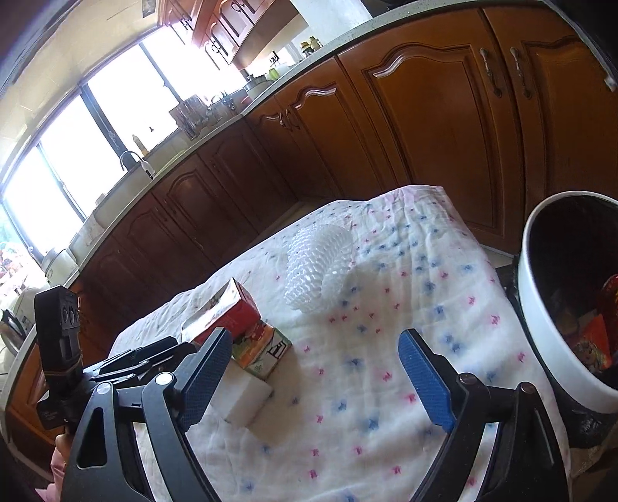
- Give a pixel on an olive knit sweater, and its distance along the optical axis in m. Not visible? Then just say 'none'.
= none
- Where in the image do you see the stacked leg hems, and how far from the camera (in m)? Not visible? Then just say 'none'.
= none
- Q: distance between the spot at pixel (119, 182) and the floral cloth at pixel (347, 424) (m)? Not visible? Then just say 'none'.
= 2.114
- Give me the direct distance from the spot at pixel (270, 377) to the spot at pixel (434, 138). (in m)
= 0.661
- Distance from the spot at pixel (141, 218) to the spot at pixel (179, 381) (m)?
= 1.492
